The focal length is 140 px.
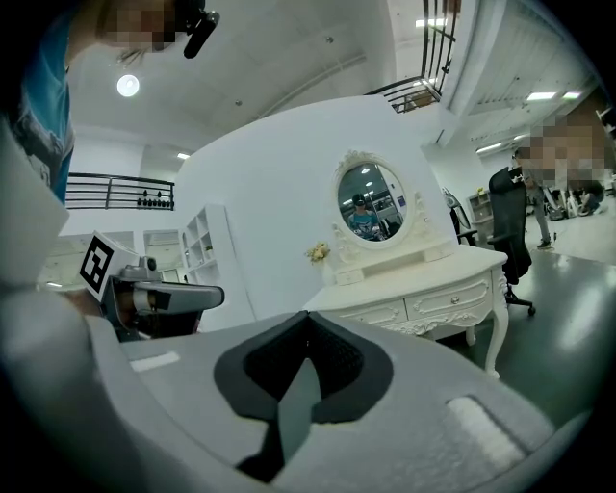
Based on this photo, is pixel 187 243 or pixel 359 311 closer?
pixel 359 311

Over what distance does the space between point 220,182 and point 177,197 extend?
1.917m

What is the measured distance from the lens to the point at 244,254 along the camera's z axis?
4.856 feet

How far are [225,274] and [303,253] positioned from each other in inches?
35.64

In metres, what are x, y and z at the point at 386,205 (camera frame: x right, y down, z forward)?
(0.521, -0.266, 0.871)

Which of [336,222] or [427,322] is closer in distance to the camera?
[427,322]

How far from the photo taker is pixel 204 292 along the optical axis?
140 millimetres

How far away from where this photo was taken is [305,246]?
3.729 feet

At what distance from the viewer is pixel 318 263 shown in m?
1.044

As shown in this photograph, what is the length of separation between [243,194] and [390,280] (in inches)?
59.69

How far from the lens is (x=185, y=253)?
181.5 cm

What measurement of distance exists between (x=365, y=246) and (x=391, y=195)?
0.379m

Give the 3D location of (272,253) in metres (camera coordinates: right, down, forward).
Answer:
(-0.309, 0.069, 1.299)

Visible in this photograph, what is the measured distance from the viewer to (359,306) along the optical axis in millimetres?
583

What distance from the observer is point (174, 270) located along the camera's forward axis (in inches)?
160.65

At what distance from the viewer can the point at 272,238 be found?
1286 millimetres

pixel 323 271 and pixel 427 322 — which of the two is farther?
pixel 323 271
